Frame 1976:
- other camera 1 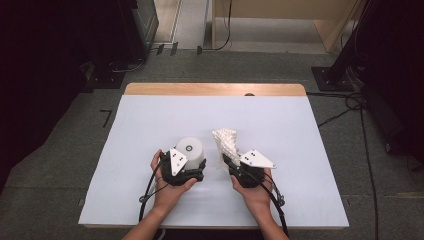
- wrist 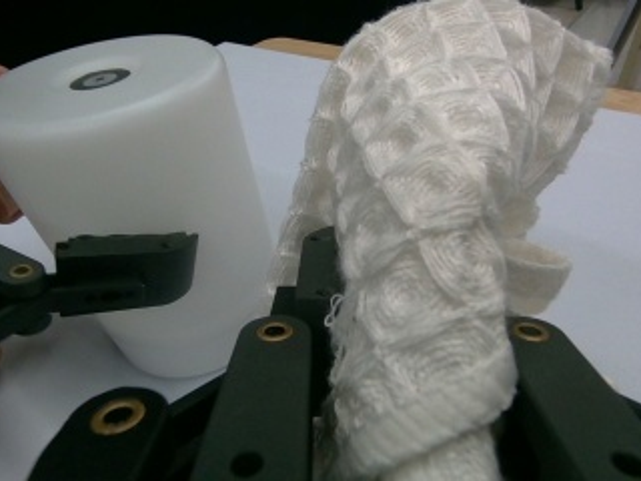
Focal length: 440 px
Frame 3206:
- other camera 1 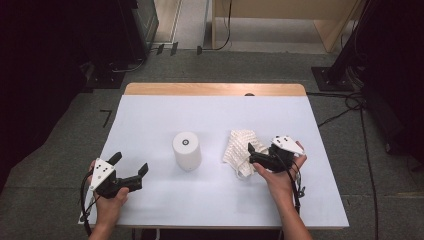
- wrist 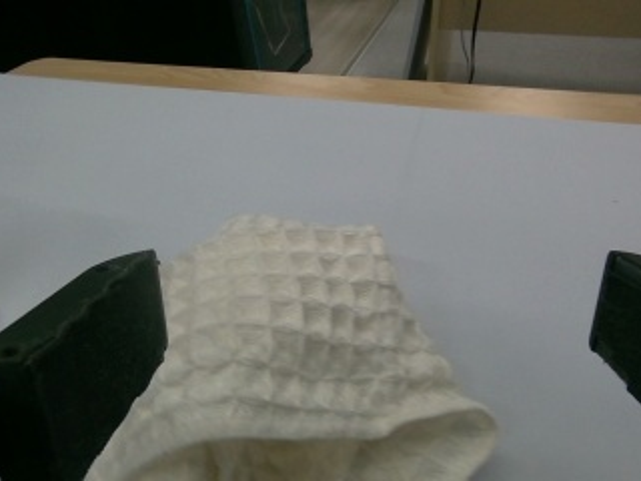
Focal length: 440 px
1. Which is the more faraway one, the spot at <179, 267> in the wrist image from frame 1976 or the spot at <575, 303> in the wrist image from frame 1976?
the spot at <575, 303> in the wrist image from frame 1976
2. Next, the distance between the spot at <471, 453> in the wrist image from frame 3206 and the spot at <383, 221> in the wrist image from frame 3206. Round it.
0.14m
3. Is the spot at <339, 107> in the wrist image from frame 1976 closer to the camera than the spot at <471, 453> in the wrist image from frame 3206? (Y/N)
Y
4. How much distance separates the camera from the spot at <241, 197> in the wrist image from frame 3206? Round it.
0.29m
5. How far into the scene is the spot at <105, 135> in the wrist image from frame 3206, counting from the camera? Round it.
0.37m
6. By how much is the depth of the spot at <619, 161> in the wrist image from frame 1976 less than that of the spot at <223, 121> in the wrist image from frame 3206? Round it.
0.09m
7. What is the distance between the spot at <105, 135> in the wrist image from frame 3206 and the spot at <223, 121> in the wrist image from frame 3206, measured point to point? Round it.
0.10m
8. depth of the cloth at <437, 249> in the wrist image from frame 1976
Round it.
0.06m
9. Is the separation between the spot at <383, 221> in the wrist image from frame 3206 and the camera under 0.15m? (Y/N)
N
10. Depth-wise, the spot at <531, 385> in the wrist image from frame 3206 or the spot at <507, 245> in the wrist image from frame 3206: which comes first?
the spot at <531, 385> in the wrist image from frame 3206
